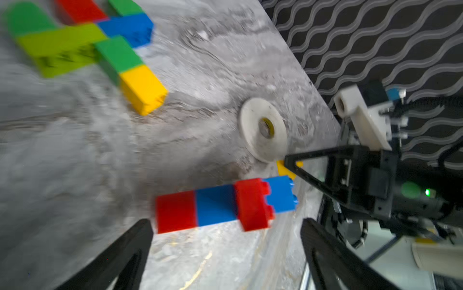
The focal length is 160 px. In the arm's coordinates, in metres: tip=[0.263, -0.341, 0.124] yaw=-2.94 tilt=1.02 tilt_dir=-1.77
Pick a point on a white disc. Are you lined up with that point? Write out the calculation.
White disc: at (267, 147)
Spot straight below the gripper: (186, 225)
Gap right in the image: about 0.148 m
Gap up in the image: about 0.113 m
Image right, in the arm's axes = (cos(yaw), sin(yaw)) = (cos(-2.94), sin(-2.94)) = (-0.980, -0.200)
Image up, in the arm's axes = (-sin(yaw), cos(yaw)) = (0.200, -0.980)
Move = gap right * image right + gap up * image up = 0.148 * (-0.980, -0.200) + 0.113 * (0.200, -0.980) = (-0.122, -0.140) m
Goal = tip + move = (0.263, -0.341) + (-0.122, -0.140) = (0.141, -0.481) m
Length of the move = sqrt((-0.122)^2 + (-0.140)^2) = 0.186 m
Lined up (within 0.02 m)? 0.186 >= 0.02, so no
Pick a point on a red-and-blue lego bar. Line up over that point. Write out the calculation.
Red-and-blue lego bar: at (249, 200)
Spot straight below the gripper: (186, 225)
Gap right in the image: about 0.019 m
Gap up in the image: about 0.015 m
Image right, in the arm's axes = (cos(yaw), sin(yaw)) = (cos(-2.94), sin(-2.94)) = (-0.980, -0.200)
Image up, in the arm's axes = (-sin(yaw), cos(yaw)) = (0.200, -0.980)
Move = gap right * image right + gap up * image up = 0.019 * (-0.980, -0.200) + 0.015 * (0.200, -0.980) = (-0.016, -0.018) m
Goal = tip + move = (0.263, -0.341) + (-0.016, -0.018) = (0.247, -0.359) m
Length of the move = sqrt((-0.016)^2 + (-0.018)^2) = 0.024 m
Already lined up (within 0.02 m)? 0.024 >= 0.02, so no
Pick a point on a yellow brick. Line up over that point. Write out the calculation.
Yellow brick: at (143, 90)
Spot straight below the gripper: (186, 225)
Gap right in the image: about -0.060 m
Gap up in the image: about 0.126 m
Image right, in the arm's axes = (cos(yaw), sin(yaw)) = (cos(-2.94), sin(-2.94)) = (-0.980, -0.200)
Image up, in the arm's axes = (-sin(yaw), cos(yaw)) = (0.200, -0.980)
Move = gap right * image right + gap up * image up = -0.060 * (-0.980, -0.200) + 0.126 * (0.200, -0.980) = (0.084, -0.111) m
Goal = tip + move = (0.263, -0.341) + (0.084, -0.111) = (0.347, -0.452) m
Length of the move = sqrt(0.084^2 + (-0.111)^2) = 0.139 m
Already lined up (within 0.02 m)? 0.139 >= 0.02, so no
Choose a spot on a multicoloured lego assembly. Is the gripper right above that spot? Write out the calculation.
Multicoloured lego assembly: at (100, 39)
Spot straight below the gripper: (186, 225)
Gap right in the image: about -0.110 m
Gap up in the image: about 0.164 m
Image right, in the arm's axes = (cos(yaw), sin(yaw)) = (cos(-2.94), sin(-2.94)) = (-0.980, -0.200)
Image up, in the arm's axes = (-sin(yaw), cos(yaw)) = (0.200, -0.980)
Move = gap right * image right + gap up * image up = -0.110 * (-0.980, -0.200) + 0.164 * (0.200, -0.980) = (0.141, -0.139) m
Goal = tip + move = (0.263, -0.341) + (0.141, -0.139) = (0.404, -0.480) m
Length of the move = sqrt(0.141^2 + (-0.139)^2) = 0.198 m
Lined up (within 0.02 m)? 0.198 >= 0.02, so no
